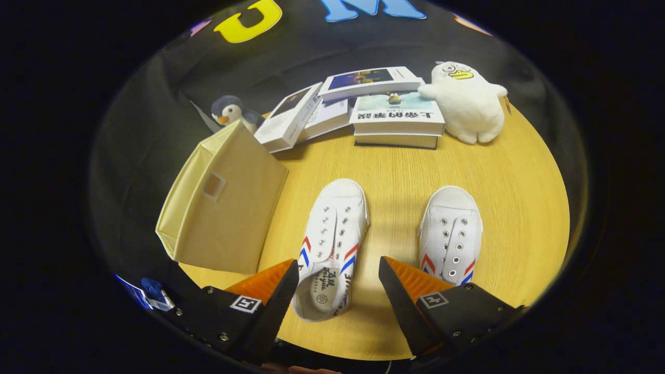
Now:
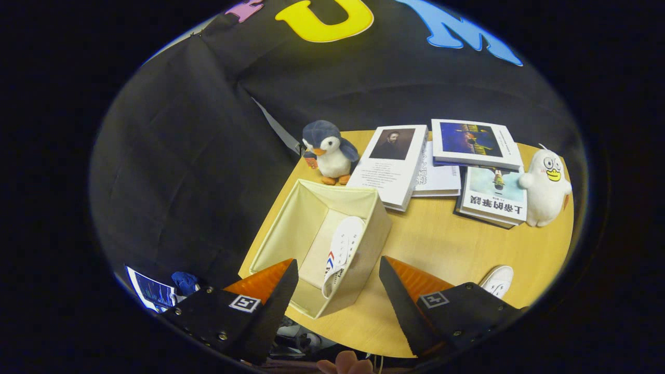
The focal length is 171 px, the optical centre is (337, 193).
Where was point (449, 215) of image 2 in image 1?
[351, 148]
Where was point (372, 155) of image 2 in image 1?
[273, 115]
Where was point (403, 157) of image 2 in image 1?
[294, 106]
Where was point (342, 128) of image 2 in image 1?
[263, 112]
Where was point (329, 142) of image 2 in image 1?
[229, 109]
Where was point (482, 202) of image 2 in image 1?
[373, 116]
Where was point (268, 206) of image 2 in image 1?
hidden
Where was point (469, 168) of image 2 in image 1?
[359, 98]
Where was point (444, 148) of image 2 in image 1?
[330, 88]
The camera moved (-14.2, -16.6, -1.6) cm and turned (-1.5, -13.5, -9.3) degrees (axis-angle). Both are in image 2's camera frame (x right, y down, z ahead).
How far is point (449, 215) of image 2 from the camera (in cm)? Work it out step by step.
Same point in image 1: (351, 148)
Lens distortion: too large to triangulate
Depth by eye ≈ 34.1 cm
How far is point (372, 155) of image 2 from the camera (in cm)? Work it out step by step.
Same point in image 1: (273, 115)
Lens distortion: too large to triangulate
Depth by eye ≈ 46.7 cm
